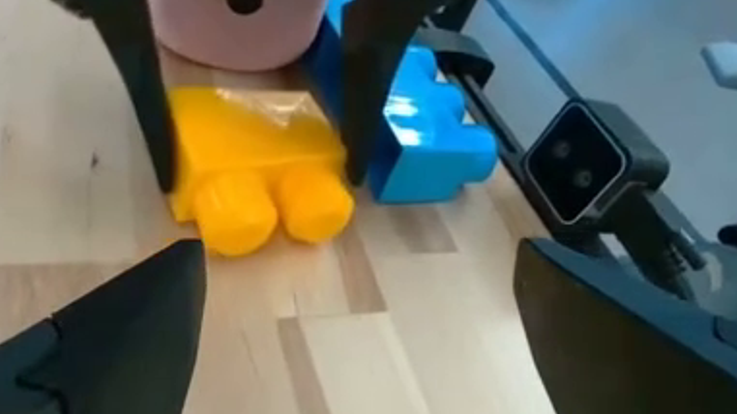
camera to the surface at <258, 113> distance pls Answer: approximately 0.239 m
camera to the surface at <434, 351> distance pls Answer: approximately 0.228 m
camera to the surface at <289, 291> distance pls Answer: approximately 0.224 m
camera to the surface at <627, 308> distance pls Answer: approximately 0.081 m
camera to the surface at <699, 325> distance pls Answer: approximately 0.077 m
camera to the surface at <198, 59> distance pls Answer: approximately 0.293 m
